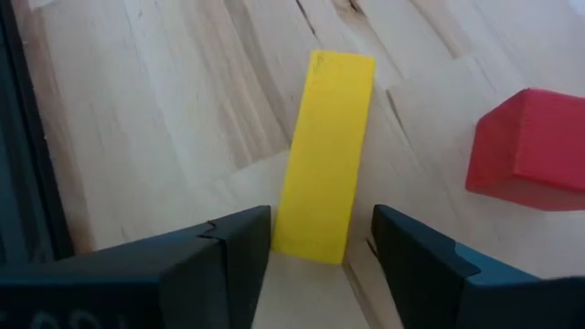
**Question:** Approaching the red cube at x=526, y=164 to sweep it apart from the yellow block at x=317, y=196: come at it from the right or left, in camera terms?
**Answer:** Left

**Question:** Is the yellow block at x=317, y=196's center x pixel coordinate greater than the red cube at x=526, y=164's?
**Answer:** No

